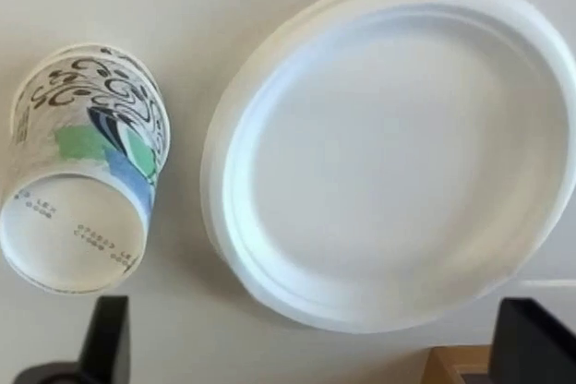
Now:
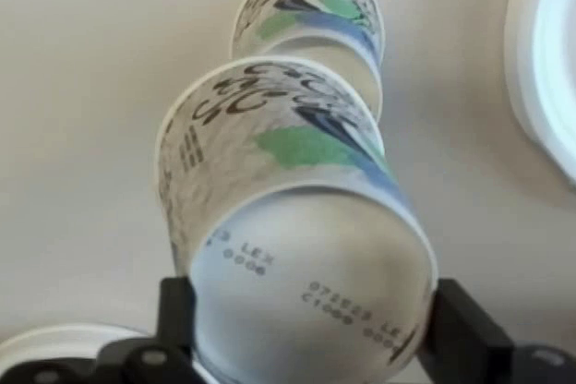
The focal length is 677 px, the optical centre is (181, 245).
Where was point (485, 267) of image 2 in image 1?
[183, 357]
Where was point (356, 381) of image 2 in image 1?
moved
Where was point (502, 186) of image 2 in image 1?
[197, 293]
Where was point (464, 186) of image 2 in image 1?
[166, 291]
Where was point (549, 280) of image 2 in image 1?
[236, 369]
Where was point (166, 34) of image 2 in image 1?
out of view
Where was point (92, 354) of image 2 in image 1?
out of view
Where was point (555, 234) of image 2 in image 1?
[240, 334]
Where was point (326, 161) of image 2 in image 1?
moved
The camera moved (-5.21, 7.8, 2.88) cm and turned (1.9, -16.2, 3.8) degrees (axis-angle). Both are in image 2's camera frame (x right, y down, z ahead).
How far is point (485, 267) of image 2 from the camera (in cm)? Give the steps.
Match in image 1: (183, 357)
Lens distortion: small
Without the rotation = (183, 357) rotated by (-1.9, 16.2, -3.8) degrees = (389, 379)
Parallax in y = 379 - 267 = 112 px
Pixels from centre = 379 - 245 = 134 px
Depth = (focal length * move down - pixels from centre * move ahead) / parallax = (677 * 7.8 - 134 * 2.88) / 112 = (5280.6 - 385.92) / 112 = 4894.68 / 112 = 43.7 cm
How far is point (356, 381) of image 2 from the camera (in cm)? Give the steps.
Match in image 1: it moved, so can't triangulate
Depth ≈ 17.7 cm
